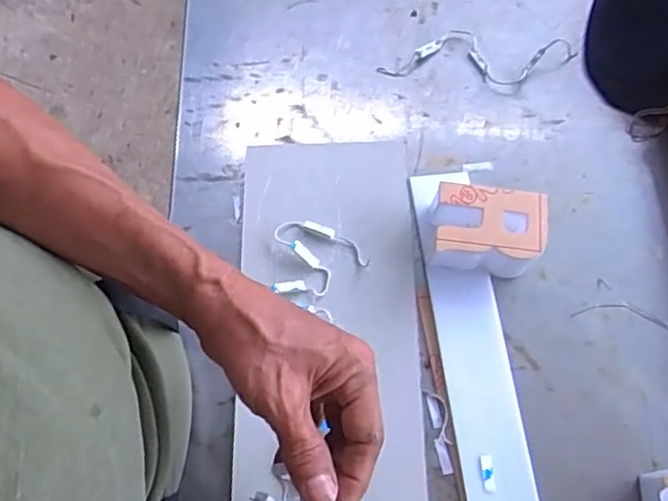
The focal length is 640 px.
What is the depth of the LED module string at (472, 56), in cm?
57.6
